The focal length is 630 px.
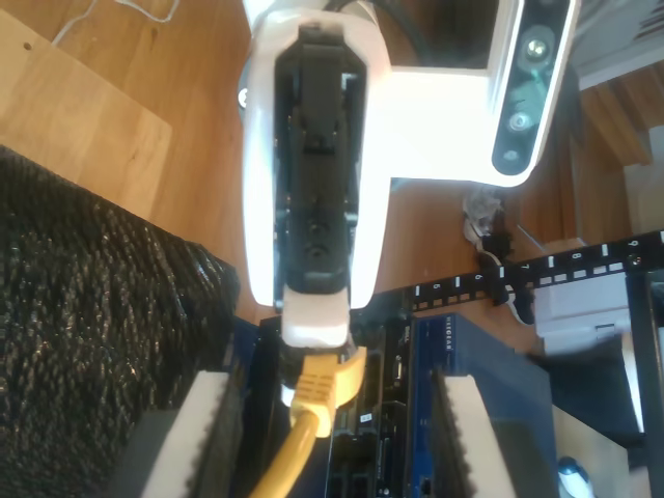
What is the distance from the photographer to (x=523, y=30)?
34.4 centimetres

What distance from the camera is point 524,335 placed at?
3.11 m

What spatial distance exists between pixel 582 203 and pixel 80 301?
10.803 feet

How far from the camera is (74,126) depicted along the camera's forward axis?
66.5 cm

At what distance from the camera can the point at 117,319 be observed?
0.55m

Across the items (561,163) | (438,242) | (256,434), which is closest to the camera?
(256,434)

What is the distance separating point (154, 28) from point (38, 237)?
1.57 meters

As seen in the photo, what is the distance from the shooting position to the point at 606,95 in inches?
146.08

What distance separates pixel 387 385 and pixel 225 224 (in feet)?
4.79

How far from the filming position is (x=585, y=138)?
12.240ft

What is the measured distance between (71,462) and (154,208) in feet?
1.01

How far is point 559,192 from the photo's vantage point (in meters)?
3.35

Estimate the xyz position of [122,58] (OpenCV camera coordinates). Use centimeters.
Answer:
(-61.0, -52.8, 179.1)

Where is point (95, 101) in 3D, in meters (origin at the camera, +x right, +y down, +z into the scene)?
(-0.265, -0.158, 0.692)

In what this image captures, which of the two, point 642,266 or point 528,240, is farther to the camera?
point 528,240

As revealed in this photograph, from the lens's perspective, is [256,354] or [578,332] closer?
[256,354]

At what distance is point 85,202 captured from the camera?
1.777 ft

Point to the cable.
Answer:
(310, 399)
